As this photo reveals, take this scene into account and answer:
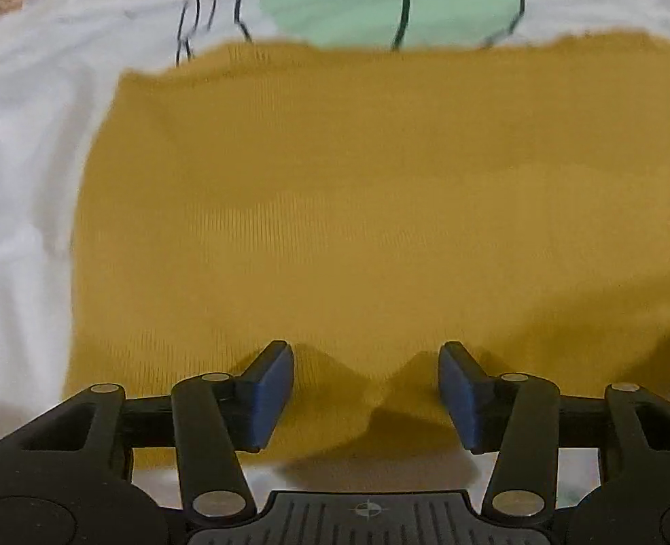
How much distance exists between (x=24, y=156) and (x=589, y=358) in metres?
0.29

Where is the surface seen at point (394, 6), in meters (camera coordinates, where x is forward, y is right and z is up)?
(0.334, 0.042, 0.196)

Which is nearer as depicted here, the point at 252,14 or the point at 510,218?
the point at 510,218

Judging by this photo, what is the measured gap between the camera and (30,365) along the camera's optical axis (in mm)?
163

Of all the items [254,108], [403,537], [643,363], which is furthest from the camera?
[254,108]

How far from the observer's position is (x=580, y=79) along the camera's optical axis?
9.98 inches

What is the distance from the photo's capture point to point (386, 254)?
0.615 ft

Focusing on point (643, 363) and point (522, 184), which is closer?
point (643, 363)

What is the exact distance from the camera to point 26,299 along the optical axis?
0.592ft

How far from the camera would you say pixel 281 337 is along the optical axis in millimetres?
167

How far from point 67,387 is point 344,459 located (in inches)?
3.86

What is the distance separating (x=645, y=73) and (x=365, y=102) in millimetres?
184

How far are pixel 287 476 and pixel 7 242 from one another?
0.548 feet

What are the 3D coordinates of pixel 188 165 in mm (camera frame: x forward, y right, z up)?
(215, -66, 47)

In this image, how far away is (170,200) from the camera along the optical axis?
201 millimetres

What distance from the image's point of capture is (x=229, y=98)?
0.25 meters

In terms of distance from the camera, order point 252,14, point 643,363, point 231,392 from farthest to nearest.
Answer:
point 252,14 > point 643,363 > point 231,392

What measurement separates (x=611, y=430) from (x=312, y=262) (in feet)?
0.41

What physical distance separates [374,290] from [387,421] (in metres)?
0.05

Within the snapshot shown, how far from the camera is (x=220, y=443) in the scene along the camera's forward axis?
79mm

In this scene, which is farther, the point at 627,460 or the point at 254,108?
the point at 254,108

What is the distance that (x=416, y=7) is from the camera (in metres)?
0.33

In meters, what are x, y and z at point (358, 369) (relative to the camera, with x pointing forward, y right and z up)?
(0.159, 0.007, -0.031)
